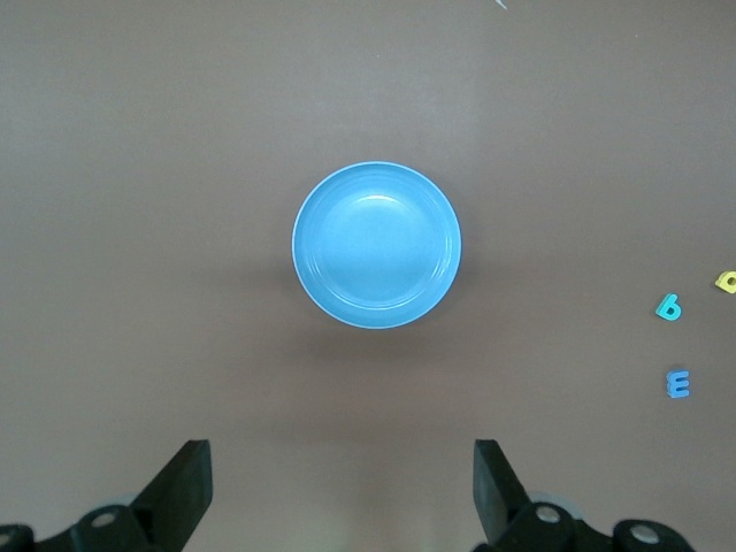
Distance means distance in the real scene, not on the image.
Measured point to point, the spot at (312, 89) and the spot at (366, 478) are 20 inches apart.
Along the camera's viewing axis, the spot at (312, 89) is 20 inches out.
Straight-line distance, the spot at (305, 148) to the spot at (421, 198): 6 inches.
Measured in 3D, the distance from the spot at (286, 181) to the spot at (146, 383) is 13 inches.
